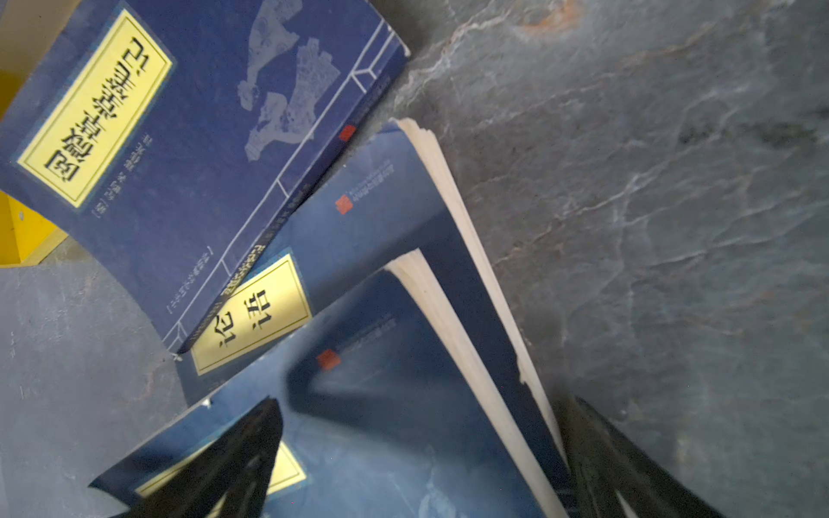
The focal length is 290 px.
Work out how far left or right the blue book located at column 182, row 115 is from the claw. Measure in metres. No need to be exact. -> That's 0.10 m left.
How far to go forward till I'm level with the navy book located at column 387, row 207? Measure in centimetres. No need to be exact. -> The navy book located at column 387, row 207: 3 cm.
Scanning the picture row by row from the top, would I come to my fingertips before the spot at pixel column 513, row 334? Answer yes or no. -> No.
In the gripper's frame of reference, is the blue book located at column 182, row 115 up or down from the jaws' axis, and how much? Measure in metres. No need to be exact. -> You'd move 0.08 m up.
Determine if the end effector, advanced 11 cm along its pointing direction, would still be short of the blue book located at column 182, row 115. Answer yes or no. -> No.
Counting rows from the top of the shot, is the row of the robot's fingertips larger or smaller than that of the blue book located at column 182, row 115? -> The row number is larger for the robot's fingertips.
